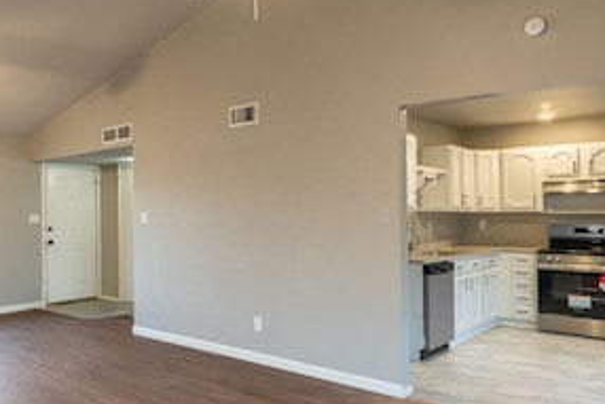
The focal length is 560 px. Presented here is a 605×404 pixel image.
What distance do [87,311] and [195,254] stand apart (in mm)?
2566

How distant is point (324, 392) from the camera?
14.0 ft

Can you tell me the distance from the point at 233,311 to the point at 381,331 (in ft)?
4.72

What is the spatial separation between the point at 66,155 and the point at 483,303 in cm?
515

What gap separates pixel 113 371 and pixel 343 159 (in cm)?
259

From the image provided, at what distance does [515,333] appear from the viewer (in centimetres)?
662

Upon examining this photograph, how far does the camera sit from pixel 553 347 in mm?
5962

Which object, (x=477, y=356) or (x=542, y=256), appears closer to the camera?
(x=477, y=356)

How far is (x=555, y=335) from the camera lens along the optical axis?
21.5 feet

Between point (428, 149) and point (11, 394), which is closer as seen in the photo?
point (11, 394)

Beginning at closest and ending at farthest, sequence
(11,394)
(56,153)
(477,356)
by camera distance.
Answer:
(11,394) < (477,356) < (56,153)

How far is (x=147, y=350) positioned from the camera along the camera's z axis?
17.1 ft

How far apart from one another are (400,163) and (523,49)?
1031 mm

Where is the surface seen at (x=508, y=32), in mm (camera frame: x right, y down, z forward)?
(1203, -1043, 3777)

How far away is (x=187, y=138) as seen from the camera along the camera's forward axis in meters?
5.35

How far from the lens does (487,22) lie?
3.85 m

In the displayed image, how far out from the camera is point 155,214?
5.65 meters

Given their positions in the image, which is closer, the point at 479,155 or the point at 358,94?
the point at 358,94

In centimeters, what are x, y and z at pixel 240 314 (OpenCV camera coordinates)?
(-61, 102, 504)

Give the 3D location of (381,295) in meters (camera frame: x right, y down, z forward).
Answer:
(0.52, 0.68, 4.28)

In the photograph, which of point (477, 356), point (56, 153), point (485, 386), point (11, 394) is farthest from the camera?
point (56, 153)

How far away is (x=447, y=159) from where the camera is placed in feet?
21.8

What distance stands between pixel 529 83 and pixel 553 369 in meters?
2.67
